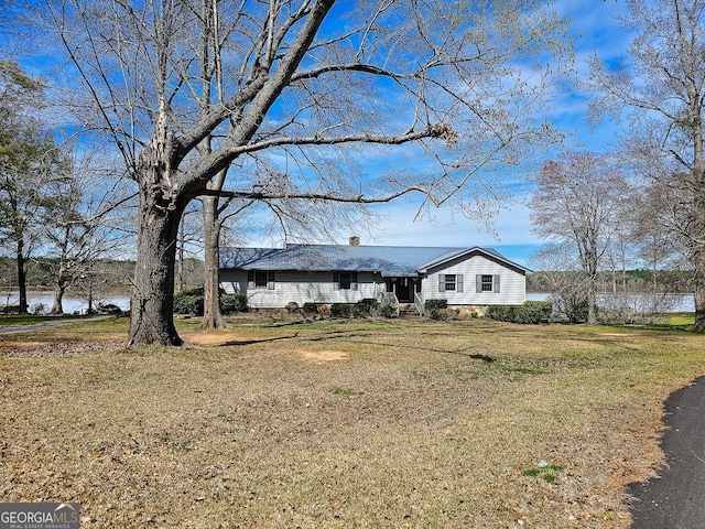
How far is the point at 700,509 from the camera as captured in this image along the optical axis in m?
3.57

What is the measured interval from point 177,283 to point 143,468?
3565cm

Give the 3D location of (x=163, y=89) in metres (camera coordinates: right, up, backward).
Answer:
(-4.25, 3.92, -10.39)

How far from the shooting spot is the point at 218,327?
17234mm

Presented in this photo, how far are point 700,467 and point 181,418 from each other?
18.1 feet

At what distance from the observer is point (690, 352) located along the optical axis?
44.5 ft

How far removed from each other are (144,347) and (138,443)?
222 inches

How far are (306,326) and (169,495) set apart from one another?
16610mm

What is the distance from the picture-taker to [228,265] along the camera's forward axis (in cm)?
2850

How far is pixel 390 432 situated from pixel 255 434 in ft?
5.14

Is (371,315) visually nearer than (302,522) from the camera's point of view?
No

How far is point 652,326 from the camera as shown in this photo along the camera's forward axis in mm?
24141

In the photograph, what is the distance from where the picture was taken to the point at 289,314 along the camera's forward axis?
89.0 ft

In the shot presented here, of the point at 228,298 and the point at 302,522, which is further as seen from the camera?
the point at 228,298

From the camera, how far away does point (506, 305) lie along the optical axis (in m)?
28.9

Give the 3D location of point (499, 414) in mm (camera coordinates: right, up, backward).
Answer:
(2029, -2075, -6379)

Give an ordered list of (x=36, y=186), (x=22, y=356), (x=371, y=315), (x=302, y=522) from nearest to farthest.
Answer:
1. (x=302, y=522)
2. (x=22, y=356)
3. (x=36, y=186)
4. (x=371, y=315)

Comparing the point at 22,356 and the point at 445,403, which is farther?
the point at 22,356

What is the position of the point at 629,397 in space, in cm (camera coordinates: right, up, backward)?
(452, -216, -754)

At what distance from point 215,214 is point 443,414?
13.7 metres

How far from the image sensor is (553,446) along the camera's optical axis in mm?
4984

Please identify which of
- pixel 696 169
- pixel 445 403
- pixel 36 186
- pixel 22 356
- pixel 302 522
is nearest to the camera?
pixel 302 522

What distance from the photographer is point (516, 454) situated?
470cm
